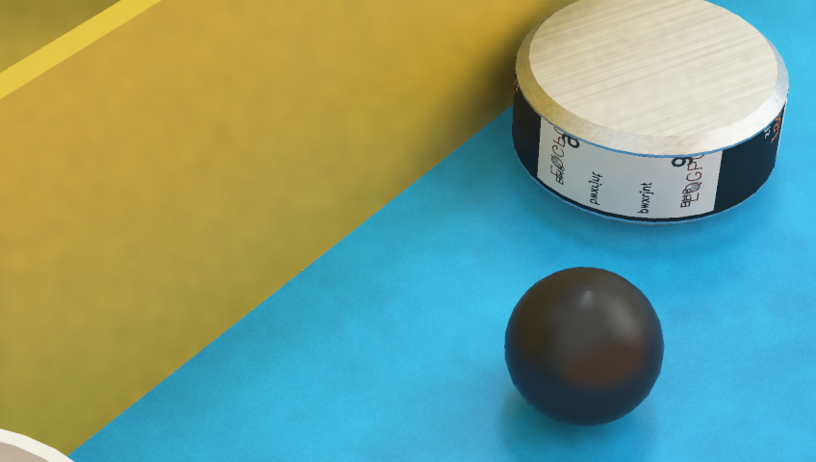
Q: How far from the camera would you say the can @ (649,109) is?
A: ~54.4 cm
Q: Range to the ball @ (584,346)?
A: ~46.6 cm
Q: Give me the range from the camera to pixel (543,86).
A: ~55.3 cm
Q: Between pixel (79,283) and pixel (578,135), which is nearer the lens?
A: Pixel (79,283)
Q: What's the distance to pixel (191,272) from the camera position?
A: ~49.6 cm
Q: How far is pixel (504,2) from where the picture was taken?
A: ~57.0 cm
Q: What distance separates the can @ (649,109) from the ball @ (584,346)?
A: ~10.6 cm
